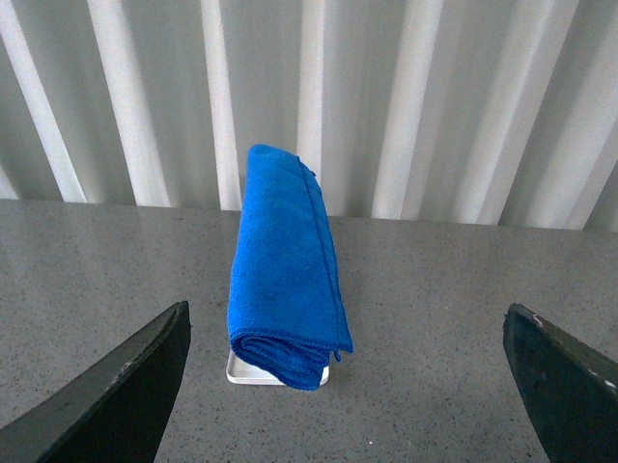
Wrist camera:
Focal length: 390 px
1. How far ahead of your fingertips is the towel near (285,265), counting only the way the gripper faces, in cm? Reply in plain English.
The remaining forward travel before the fingers are even with the towel near (285,265) is 20.2cm.
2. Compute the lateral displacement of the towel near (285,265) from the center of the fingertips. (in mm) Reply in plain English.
Lining my fingers up with the towel near (285,265) takes a sideways move of 29mm left.
